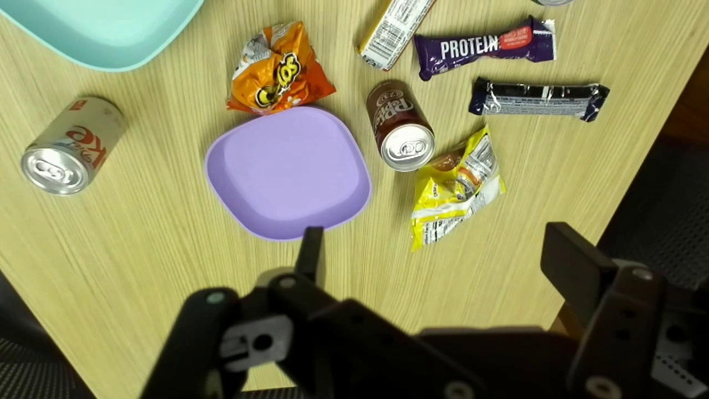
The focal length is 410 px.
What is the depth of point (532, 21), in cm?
41.5
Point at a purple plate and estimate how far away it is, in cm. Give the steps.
Position in the image: (284, 164)
Edge pixels: (221, 200), (358, 148)
Size in pixels = sqrt((358 - 221)**2 + (200 - 148)**2) = 147 px
Physical size ~ 18.4 cm
Distance from the camera = focal length * physical size / size in pixels = 410 * 18.4 / 147 = 51.3 cm
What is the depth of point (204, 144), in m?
0.488
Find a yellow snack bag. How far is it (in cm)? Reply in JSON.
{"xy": [458, 180], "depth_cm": 50.8}
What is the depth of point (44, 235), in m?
0.555
